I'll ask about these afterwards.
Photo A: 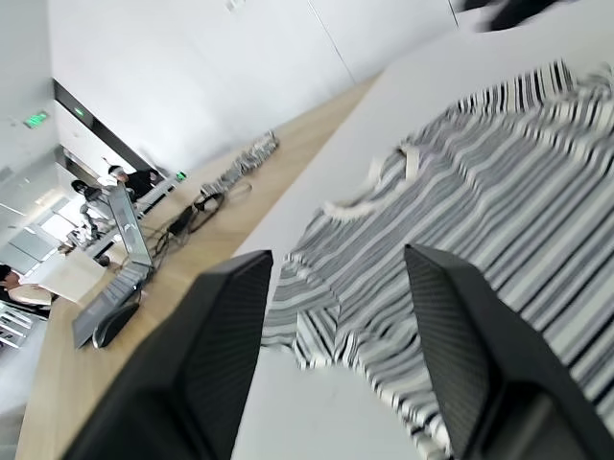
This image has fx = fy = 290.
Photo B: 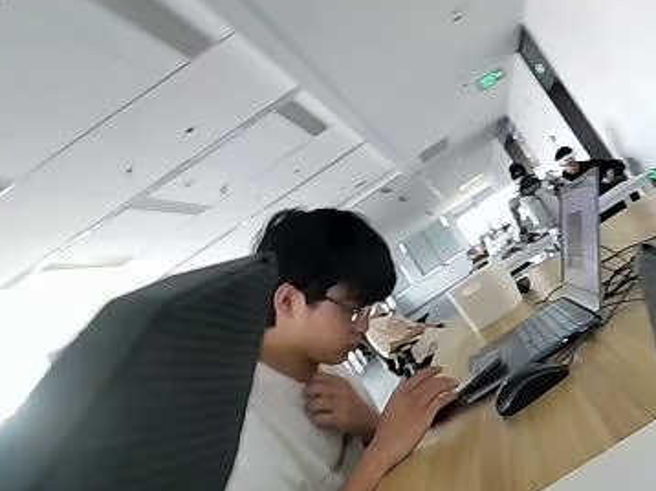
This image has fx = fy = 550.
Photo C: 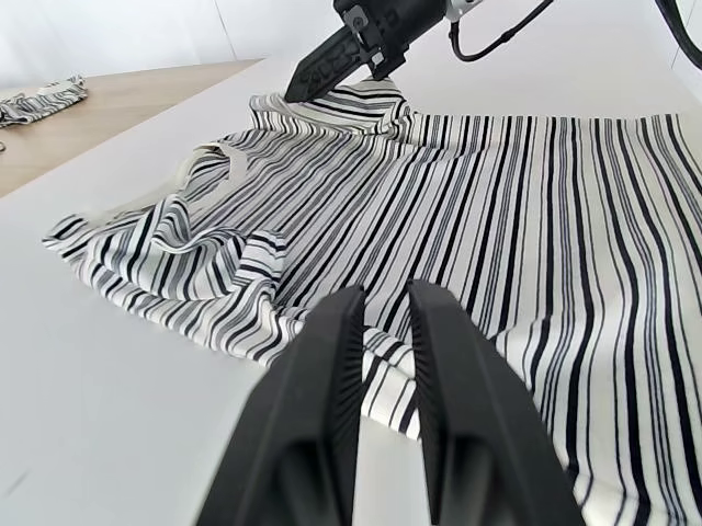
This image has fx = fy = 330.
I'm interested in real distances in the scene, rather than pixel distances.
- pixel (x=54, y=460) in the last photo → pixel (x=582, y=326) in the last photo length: 25.2 cm
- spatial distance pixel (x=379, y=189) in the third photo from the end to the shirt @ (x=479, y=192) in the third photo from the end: 14.2 cm
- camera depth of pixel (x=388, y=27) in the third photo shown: 24.2 cm
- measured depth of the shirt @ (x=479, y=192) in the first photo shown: 28.6 cm
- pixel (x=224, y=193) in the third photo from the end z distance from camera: 98.0 cm
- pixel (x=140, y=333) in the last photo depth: 19.9 cm
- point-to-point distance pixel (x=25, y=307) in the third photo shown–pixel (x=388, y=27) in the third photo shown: 32.6 cm
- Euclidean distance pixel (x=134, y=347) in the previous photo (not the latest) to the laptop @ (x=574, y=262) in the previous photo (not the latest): 98.7 cm
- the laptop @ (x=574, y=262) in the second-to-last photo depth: 94.0 cm
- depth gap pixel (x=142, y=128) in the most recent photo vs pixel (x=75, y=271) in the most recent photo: 23.9 cm
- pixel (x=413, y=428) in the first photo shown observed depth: 18.2 cm
